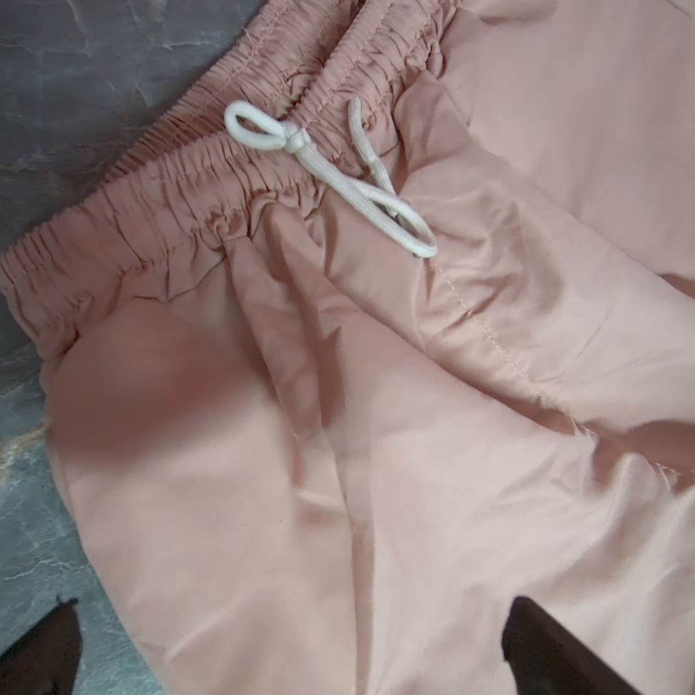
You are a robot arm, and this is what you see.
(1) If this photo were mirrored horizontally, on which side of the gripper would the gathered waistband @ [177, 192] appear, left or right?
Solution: right
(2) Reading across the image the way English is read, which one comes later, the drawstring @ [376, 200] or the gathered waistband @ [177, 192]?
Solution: the drawstring
